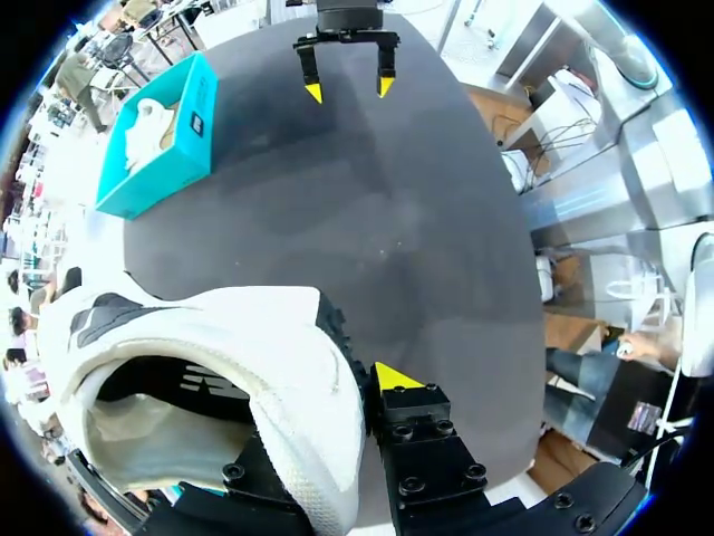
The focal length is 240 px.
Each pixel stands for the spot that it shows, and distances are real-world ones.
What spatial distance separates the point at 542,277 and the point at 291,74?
122.3 cm

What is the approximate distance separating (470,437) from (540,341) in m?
0.272

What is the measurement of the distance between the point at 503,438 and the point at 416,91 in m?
0.876

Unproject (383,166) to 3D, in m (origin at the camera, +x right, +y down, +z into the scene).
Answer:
(0.053, -0.202, 0.415)

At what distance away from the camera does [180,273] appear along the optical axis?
1.311 ft

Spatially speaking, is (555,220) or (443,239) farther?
(555,220)

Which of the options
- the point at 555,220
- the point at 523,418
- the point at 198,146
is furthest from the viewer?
the point at 555,220

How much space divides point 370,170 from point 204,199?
0.349 metres

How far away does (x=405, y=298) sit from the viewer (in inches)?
15.94

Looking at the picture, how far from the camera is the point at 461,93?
42.8 cm

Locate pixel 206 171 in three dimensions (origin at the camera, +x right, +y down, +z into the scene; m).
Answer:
(-0.316, -0.217, 0.396)

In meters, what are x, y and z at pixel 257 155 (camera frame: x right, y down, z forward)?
(-0.202, -0.242, 0.413)

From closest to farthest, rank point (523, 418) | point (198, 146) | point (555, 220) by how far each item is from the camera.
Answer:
point (198, 146) < point (523, 418) < point (555, 220)

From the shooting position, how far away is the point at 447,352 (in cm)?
40.2

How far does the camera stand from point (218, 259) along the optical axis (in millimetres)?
402

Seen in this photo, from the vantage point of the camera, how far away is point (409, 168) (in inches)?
16.37

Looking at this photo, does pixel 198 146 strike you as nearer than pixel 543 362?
Yes

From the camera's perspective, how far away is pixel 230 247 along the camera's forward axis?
15.89 inches

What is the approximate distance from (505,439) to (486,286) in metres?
0.413

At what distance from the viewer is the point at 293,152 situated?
1.358 ft

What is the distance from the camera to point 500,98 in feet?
3.938

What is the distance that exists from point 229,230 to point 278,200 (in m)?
0.113
